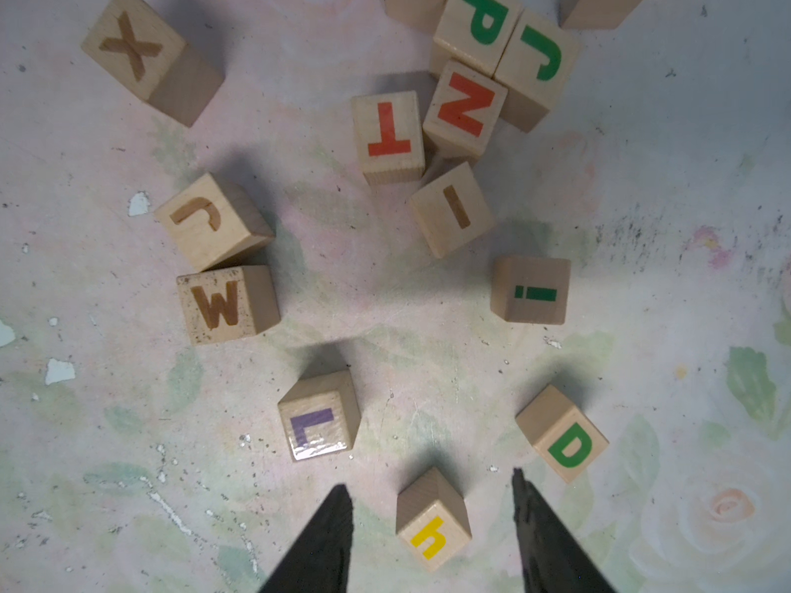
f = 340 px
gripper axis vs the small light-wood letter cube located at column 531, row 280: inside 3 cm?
no
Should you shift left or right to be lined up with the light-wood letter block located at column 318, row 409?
left
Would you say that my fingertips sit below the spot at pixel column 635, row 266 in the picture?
yes
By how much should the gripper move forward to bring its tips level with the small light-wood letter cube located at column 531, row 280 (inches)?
3 in
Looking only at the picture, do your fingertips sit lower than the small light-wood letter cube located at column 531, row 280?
yes
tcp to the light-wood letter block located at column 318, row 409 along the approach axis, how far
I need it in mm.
59 mm
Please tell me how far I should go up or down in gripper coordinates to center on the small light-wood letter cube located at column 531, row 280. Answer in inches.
1 in up
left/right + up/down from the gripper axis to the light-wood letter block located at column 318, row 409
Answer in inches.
2 in left; 1 in down
